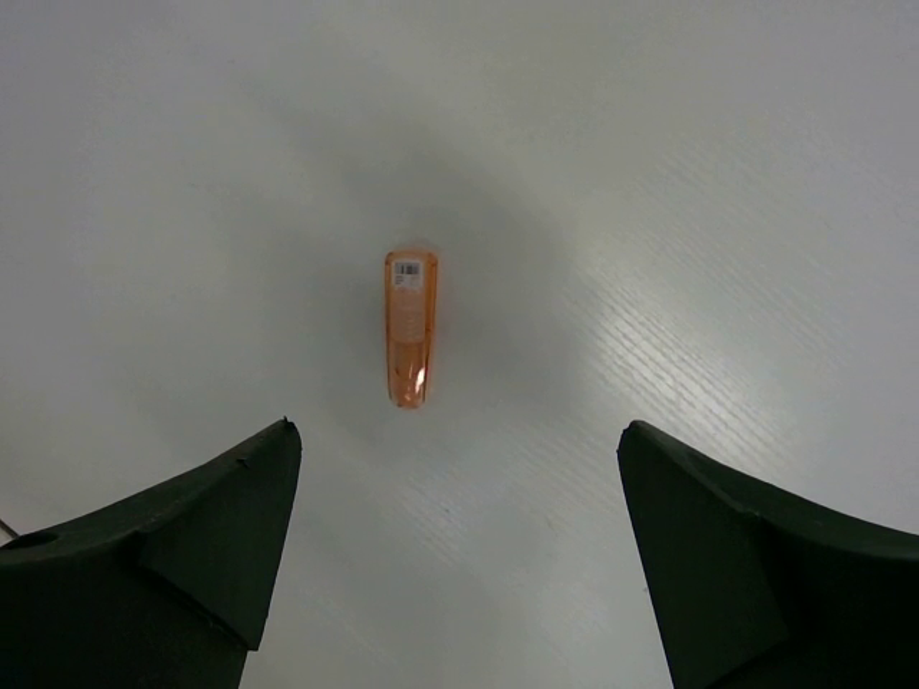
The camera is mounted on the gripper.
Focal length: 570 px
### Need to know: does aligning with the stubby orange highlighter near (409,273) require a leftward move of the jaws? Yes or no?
yes

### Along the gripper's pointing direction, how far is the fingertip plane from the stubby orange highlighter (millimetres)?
141 millimeters

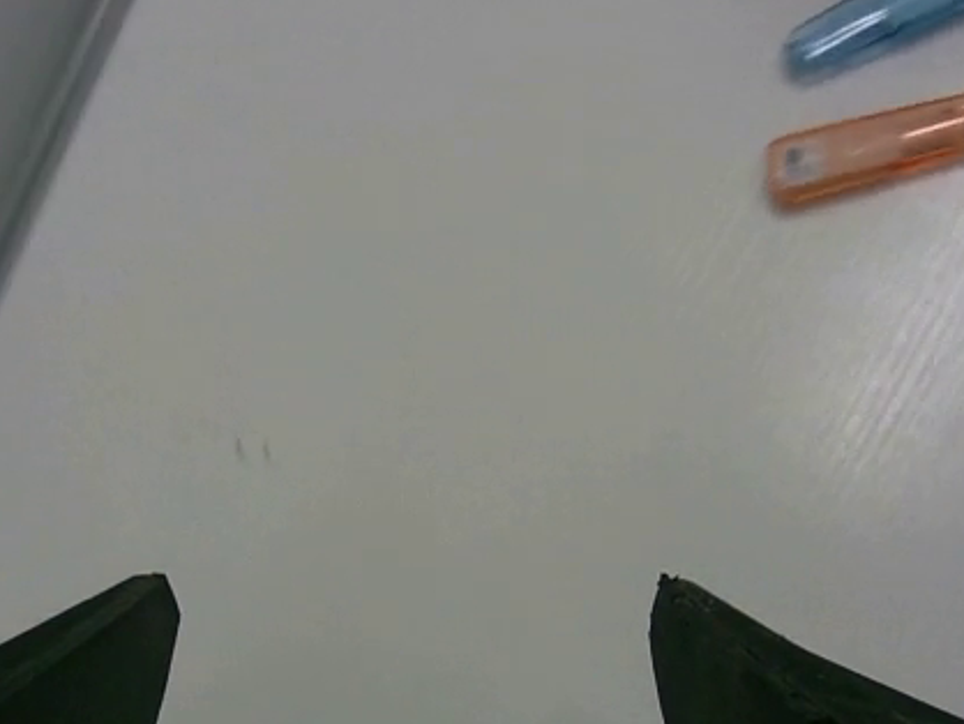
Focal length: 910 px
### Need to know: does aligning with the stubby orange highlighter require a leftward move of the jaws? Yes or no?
no

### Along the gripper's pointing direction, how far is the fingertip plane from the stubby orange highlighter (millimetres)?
235 millimeters

